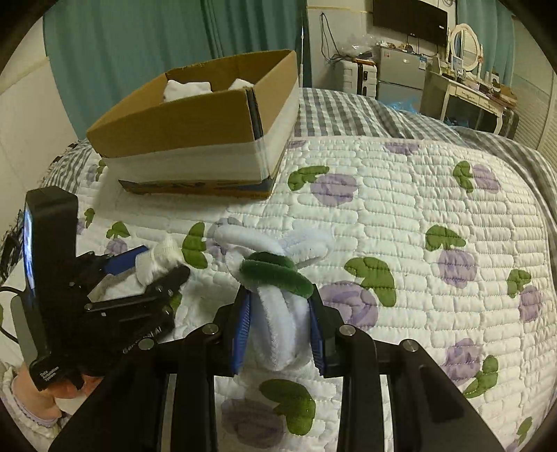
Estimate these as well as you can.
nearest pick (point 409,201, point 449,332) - point 449,332
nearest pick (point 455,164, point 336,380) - point 336,380
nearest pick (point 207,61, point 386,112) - point 207,61
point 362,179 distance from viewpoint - 20.3 cm
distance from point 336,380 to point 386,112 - 37.1 cm
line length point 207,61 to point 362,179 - 28.0 cm
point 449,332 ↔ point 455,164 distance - 18.3 cm
